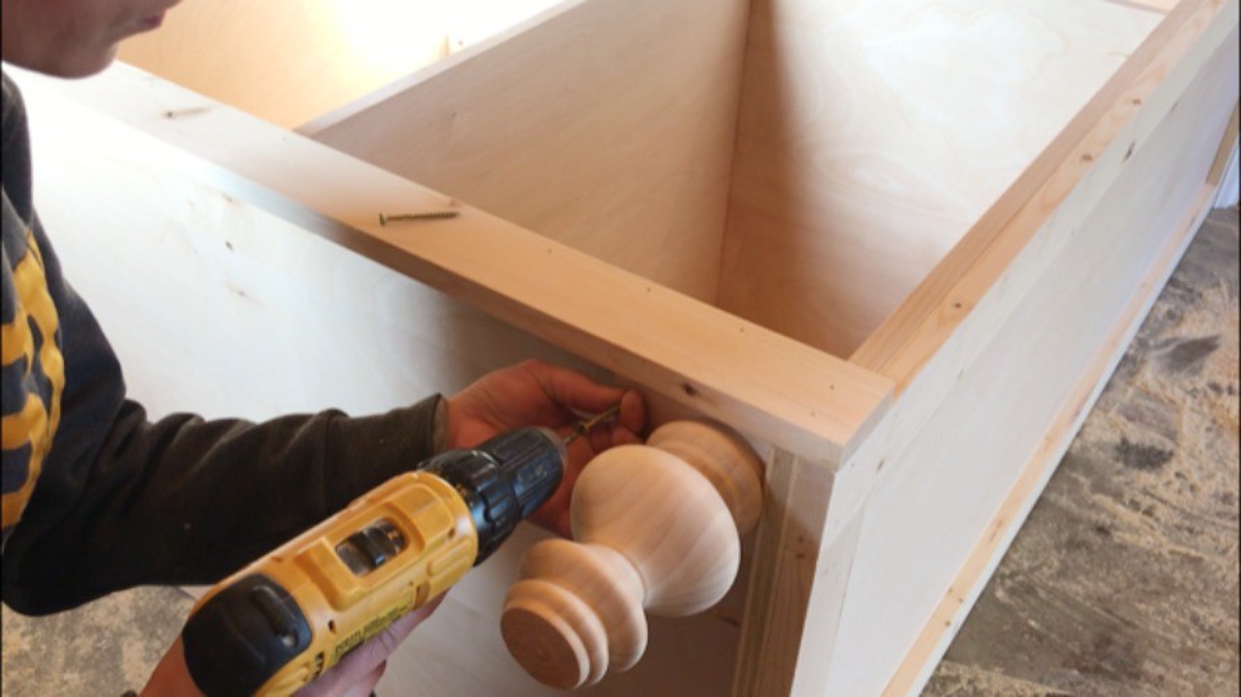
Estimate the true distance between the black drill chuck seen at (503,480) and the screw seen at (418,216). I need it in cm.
18.1 cm

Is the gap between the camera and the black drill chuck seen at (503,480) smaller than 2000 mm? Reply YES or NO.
YES

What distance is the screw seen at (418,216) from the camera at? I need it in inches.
38.2 in

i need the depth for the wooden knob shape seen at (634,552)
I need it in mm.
859 mm

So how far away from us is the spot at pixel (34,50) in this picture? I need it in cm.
75.8 cm

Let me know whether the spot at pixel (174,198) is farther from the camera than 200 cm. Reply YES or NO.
NO

